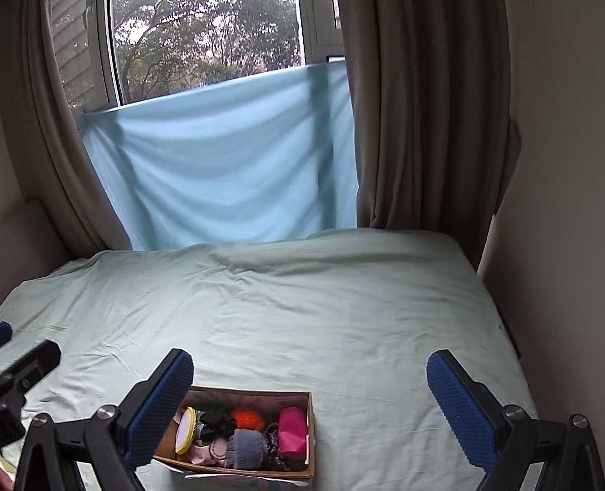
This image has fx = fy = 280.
**Tell me the distance between the camera and the spot at (237, 77).
(a) 1.903 metres
(b) 0.932 metres
(c) 7.933 metres
(d) 3.886 metres**
(b) 0.932 metres

**Work out how far the spot at (381, 55) is from the camera's viewpoint.
(a) 0.320 metres
(b) 0.159 metres
(c) 0.079 metres
(d) 0.645 metres**
(d) 0.645 metres

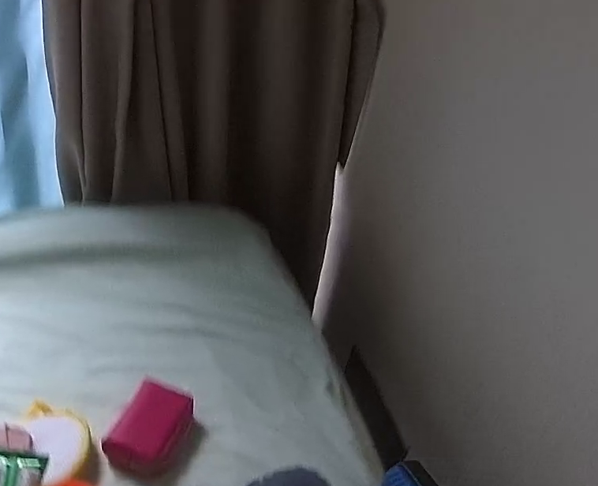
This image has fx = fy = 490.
**Tell me the distance between the camera and the spot at (113, 461).
(a) 1.971 metres
(b) 0.921 metres
(c) 0.430 metres
(d) 4.217 metres**
(c) 0.430 metres

**Work out how far the spot at (531, 131) is from the camera's viewpoint.
(a) 0.485 metres
(b) 0.778 metres**
(a) 0.485 metres

